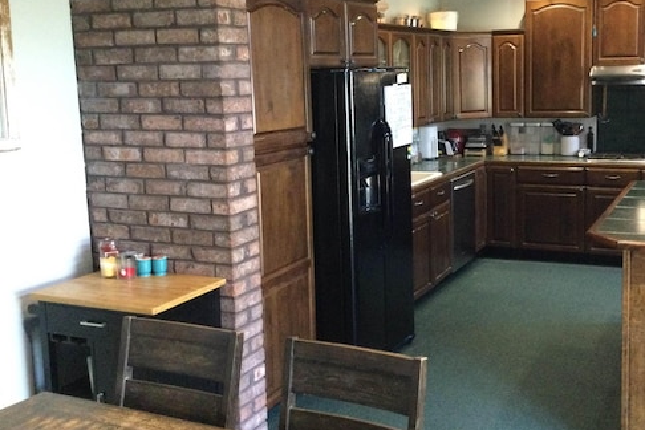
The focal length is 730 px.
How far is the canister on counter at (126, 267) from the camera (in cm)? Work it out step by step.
Opposite edges: (126, 251), (127, 279)
True size ≈ 11.7 cm
Size in the image = √((127 − 126)² + (279 − 251)²) = 28 px
Distance from the camera = focal length × true size / size in the image = 730 × 11.7 / 28 = 305.0 cm
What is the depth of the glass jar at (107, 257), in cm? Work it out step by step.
Opposite edges: (108, 237), (109, 278)
True size ≈ 17.3 cm
Size in the image = √((109 − 108)² + (278 − 237)²) = 41 px
Distance from the camera = focal length × true size / size in the image = 730 × 17.3 / 41 = 308.0 cm
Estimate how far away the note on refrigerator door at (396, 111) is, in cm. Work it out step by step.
Opposite edges: (397, 83), (400, 147)
True size ≈ 36.6 cm
Size in the image = √((400 − 397)² + (147 − 83)²) = 64 px
Distance from the camera = focal length × true size / size in the image = 730 × 36.6 / 64 = 417.5 cm
